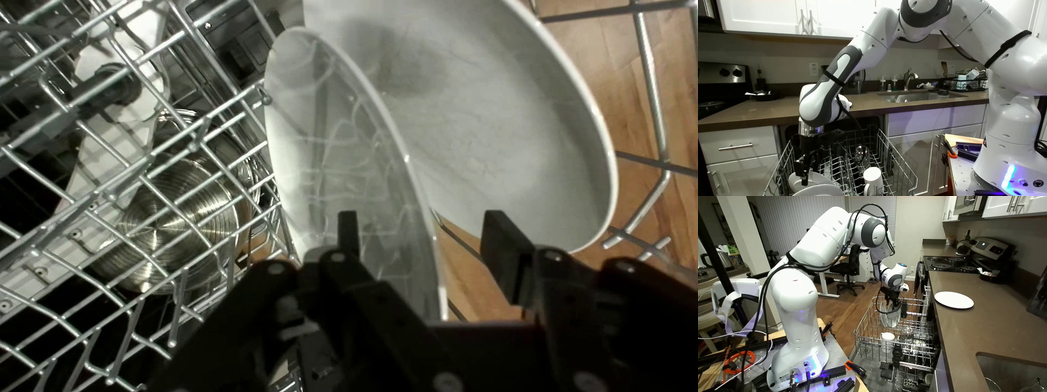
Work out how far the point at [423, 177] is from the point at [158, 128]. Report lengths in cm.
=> 20.4
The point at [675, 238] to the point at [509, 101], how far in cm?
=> 147.6
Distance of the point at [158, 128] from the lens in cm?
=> 30.7
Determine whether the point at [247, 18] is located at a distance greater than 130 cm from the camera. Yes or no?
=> no
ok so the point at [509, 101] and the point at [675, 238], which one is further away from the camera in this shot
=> point at [675, 238]
